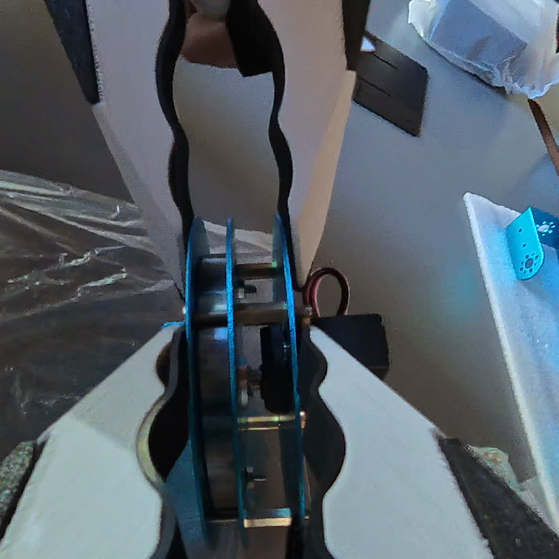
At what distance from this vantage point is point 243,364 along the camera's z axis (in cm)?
14.9

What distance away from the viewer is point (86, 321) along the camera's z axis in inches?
9.66

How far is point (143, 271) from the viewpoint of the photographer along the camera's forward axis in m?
0.278

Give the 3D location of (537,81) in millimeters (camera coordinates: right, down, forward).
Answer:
(275, -201, 627)

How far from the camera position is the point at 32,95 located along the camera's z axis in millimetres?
326

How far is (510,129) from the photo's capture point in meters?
0.599

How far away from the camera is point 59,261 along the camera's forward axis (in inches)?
10.24

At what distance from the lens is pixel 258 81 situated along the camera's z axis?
44.2 cm

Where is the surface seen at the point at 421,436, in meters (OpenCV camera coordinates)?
(0.026, 0.029, 0.092)

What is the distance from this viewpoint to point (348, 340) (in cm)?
16.5

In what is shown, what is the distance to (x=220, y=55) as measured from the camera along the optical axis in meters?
0.221
